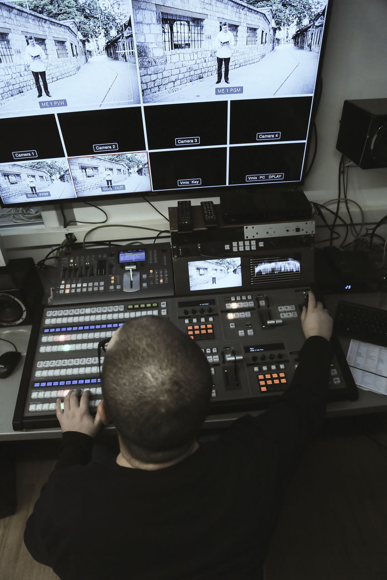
(1) In this picture, how far from the camera is the audio mixer panel at column 208, row 319?
Solution: 1.47 m
(2) I'd like the distance from the camera to the point at column 125, row 229.
Solution: 1.79 m
(3) How far into the scene is the point at column 369, row 155, counting from the camera?
Solution: 1.53 m
(4) Of the point at column 254, row 260 and the point at column 340, row 426, which has the smaller depth?
Solution: The point at column 254, row 260
(5) Report the point-to-point distance between the point at column 125, row 229 and the audio mixer panel at column 208, row 319.
Solution: 0.53 m
